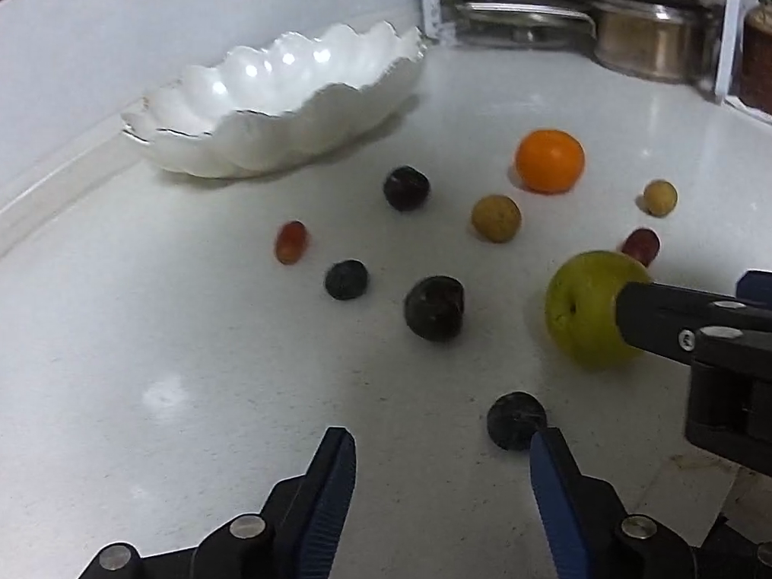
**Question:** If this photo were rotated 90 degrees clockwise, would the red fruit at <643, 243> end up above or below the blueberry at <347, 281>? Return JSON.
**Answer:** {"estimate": "below"}

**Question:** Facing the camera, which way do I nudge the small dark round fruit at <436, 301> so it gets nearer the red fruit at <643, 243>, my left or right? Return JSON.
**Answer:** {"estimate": "left"}

